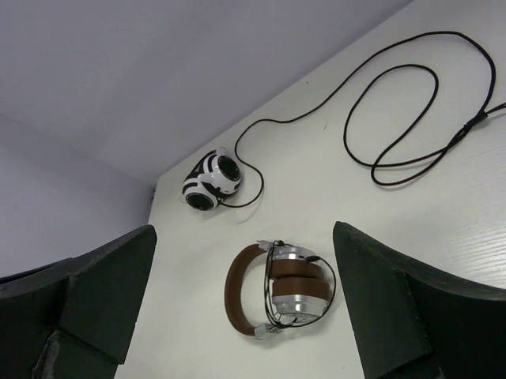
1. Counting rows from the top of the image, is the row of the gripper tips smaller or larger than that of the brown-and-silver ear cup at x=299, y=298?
Smaller.
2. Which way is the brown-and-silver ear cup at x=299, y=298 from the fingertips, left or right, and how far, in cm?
6.4cm to the right.
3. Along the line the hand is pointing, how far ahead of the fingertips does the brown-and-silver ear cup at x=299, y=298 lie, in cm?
Around 7.4cm.
